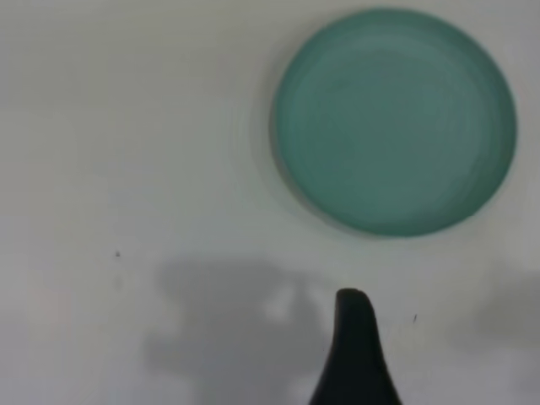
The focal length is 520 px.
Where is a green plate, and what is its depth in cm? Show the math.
Position in the image: (396, 124)
Edge pixels: (287, 69), (504, 177)
Span in pixels = sqrt((504 - 287)**2 + (177 - 69)**2) = 242 px
Real span ~ 20.0 cm
Depth = focal length * real span / span in pixels = 520 * 20.0 / 242 = 43.0 cm
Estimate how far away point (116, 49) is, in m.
0.451
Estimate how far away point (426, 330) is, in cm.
42.5
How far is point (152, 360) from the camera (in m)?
0.411
